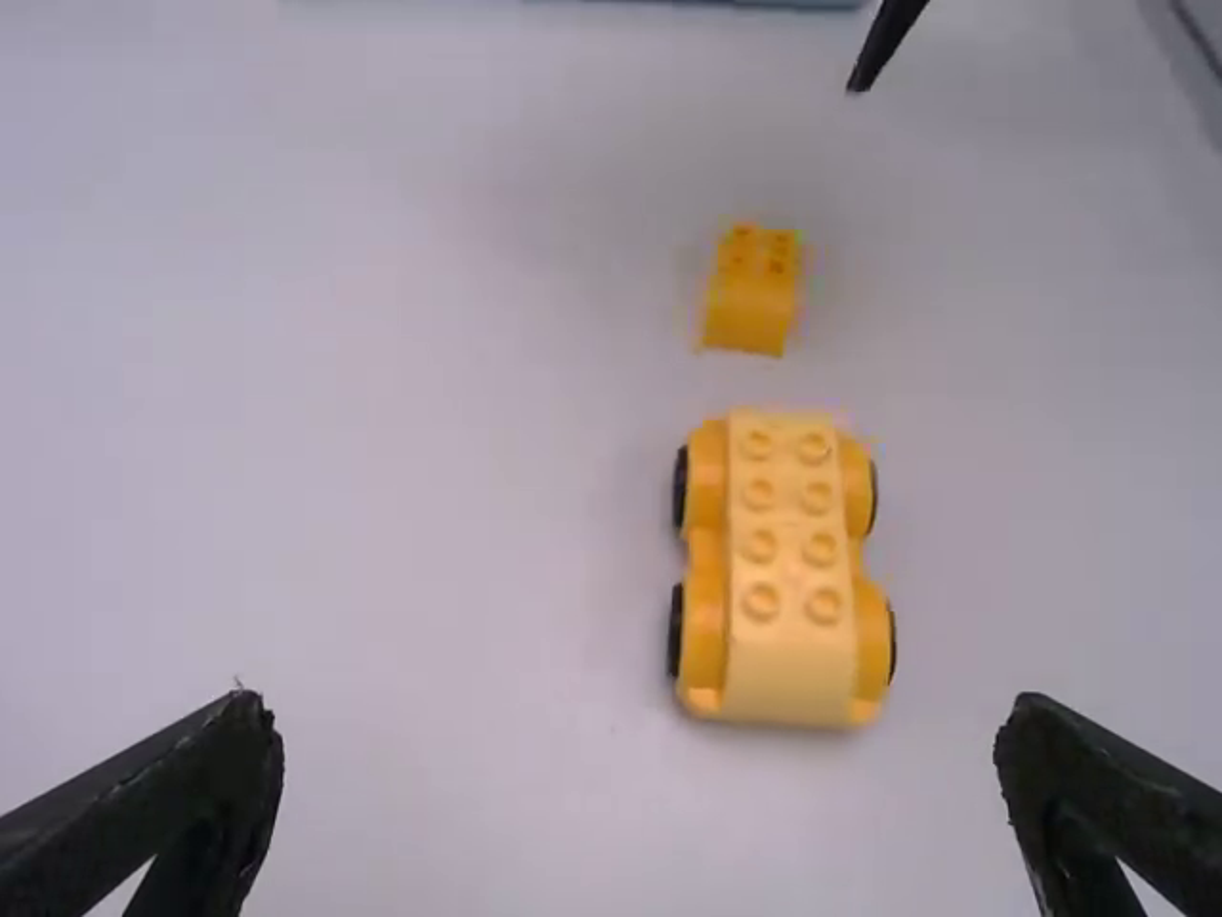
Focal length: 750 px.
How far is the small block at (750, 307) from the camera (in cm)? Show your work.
Physical span ≈ 5.0 cm
Endpoints: (744, 353), (762, 228)
Span in the image = √((762 − 744)² + (353 − 228)²) = 126 px
Distance = focal length × physical span / span in the image = 750 × 5.0 / 126 = 29.8 cm
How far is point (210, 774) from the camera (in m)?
0.081
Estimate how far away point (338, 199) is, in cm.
33.7
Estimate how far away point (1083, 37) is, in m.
0.408
